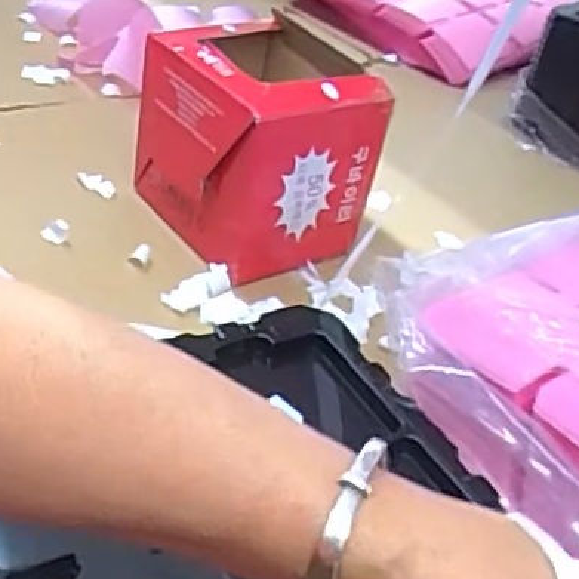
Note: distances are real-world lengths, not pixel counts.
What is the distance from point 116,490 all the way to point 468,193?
70.3 cm

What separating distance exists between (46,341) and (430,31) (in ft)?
2.909

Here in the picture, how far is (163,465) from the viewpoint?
23.3cm

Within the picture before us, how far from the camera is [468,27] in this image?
3.438ft

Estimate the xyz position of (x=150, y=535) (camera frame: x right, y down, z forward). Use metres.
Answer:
(-0.040, 0.071, 0.247)

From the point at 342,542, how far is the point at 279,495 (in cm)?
2.1

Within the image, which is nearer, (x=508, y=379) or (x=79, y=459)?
(x=79, y=459)

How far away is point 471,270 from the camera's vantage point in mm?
528

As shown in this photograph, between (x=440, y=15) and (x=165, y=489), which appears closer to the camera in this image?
(x=165, y=489)

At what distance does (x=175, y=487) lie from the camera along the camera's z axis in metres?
0.234

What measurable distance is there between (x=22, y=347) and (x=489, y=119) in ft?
2.544

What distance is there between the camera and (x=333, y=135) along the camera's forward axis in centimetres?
58.5

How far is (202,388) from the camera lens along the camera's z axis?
24.7 centimetres

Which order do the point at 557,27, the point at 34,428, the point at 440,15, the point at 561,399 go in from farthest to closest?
the point at 440,15, the point at 557,27, the point at 561,399, the point at 34,428

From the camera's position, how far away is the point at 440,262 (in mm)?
514

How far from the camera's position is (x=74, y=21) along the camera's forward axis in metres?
0.960

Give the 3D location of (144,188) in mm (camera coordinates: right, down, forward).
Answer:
(-122, -85, 703)

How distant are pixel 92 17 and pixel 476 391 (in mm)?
699

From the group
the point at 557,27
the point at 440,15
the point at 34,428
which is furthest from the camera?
the point at 440,15

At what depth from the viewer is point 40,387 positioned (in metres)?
0.230

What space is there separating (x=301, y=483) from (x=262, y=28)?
499mm

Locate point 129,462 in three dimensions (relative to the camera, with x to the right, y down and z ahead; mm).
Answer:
(-44, 47, 232)

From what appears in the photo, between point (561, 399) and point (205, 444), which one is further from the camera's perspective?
point (561, 399)
